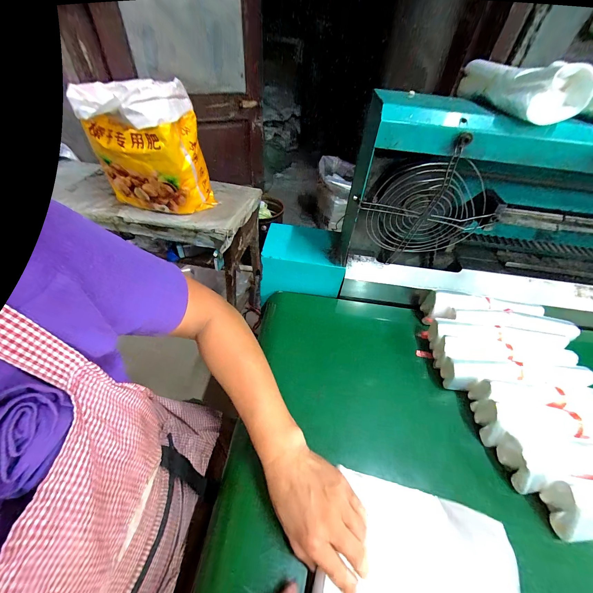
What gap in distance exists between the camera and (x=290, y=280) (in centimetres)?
54.5

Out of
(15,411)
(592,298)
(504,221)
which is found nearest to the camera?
(15,411)

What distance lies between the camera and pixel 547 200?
0.416 m

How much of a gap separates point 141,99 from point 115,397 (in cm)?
74.0

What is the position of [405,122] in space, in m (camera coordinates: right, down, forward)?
(0.135, -0.216, 0.325)

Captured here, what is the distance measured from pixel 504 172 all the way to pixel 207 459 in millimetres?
641

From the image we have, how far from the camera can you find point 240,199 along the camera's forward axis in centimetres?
108.1

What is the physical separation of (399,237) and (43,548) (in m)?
0.506

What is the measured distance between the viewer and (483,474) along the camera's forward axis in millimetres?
373

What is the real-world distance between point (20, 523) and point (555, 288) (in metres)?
0.762

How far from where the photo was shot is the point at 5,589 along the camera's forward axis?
0.465 feet

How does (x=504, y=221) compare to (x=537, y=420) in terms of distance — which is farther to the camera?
(x=504, y=221)

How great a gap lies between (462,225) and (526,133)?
133mm

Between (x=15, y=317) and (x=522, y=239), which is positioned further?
(x=522, y=239)

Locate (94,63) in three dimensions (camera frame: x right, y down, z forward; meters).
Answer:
(-0.820, -0.943, 1.060)

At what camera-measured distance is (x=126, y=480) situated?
8.85 inches

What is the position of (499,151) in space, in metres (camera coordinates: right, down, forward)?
(0.254, -0.181, 0.326)

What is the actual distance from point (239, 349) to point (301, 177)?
2276mm

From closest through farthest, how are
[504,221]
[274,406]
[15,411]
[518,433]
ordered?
[15,411] < [274,406] < [518,433] < [504,221]

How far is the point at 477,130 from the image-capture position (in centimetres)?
32.5

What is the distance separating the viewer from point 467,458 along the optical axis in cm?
39.7

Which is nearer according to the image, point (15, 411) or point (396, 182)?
point (15, 411)

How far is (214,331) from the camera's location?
1.063 feet
